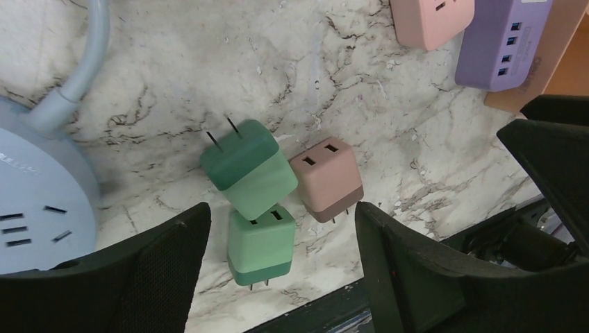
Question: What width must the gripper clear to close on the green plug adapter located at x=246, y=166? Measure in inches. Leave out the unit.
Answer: 1.6

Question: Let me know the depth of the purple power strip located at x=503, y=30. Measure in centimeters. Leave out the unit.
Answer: 20.9

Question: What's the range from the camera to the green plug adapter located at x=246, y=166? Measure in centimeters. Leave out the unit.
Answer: 16.2

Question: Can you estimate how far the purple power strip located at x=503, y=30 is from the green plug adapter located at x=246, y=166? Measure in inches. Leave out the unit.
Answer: 8.0

